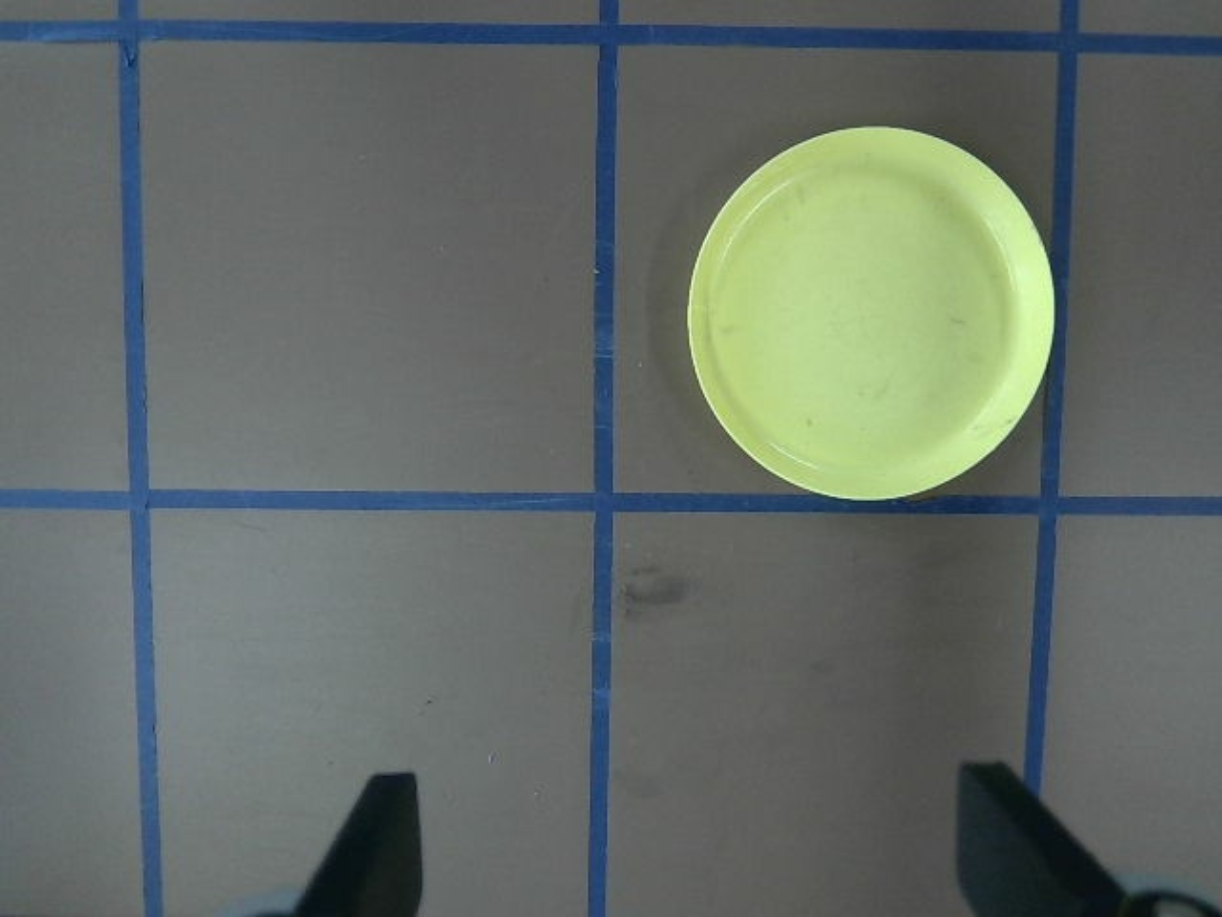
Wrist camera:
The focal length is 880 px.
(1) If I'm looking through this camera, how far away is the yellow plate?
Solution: about 0.458 m
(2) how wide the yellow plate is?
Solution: about 0.185 m
